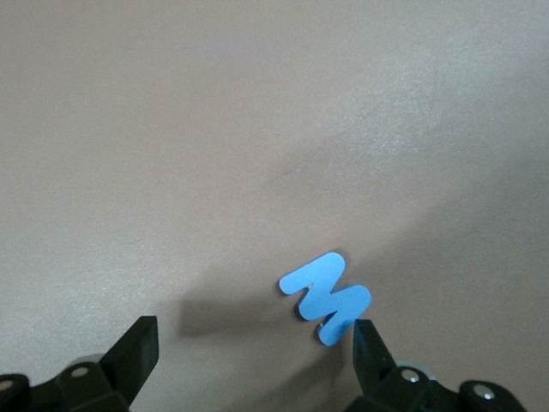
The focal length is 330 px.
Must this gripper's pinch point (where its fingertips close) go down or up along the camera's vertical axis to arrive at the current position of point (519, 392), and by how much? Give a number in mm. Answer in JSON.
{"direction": "down", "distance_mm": 24}

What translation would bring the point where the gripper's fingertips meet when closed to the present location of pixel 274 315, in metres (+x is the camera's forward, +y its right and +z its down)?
(-0.003, 0.009, -0.011)

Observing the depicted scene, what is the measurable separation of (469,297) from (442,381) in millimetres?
42

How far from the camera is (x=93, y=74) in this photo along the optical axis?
0.556 ft

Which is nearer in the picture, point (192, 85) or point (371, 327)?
point (371, 327)

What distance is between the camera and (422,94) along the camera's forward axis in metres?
0.165

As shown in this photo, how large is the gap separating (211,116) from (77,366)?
0.119 meters

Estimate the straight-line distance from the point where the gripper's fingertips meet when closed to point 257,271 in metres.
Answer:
0.032

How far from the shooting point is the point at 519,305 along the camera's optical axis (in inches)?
6.25

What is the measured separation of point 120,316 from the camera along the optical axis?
0.532ft

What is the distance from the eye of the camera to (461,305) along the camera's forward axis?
15.9 centimetres

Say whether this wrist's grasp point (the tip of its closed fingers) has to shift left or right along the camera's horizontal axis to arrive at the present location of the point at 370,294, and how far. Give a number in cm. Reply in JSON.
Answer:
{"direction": "right", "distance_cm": 5.3}

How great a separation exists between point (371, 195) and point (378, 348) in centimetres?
7.2

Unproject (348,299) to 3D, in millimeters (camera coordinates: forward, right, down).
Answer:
(153, 33, 42)

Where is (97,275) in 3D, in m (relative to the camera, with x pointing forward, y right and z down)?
(0.164, -0.089, 0.033)

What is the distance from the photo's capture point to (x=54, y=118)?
0.552ft

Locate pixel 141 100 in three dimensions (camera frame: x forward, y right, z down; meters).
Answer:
(0.168, -0.069, -0.055)

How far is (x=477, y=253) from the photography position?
0.526 feet

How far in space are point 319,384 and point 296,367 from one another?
14 millimetres

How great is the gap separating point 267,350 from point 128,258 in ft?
0.268

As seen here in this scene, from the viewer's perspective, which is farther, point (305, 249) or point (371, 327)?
point (305, 249)

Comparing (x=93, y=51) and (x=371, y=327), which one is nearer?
(x=371, y=327)

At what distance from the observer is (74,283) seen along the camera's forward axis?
16.4cm

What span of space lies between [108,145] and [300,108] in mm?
99

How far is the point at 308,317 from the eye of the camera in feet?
0.503
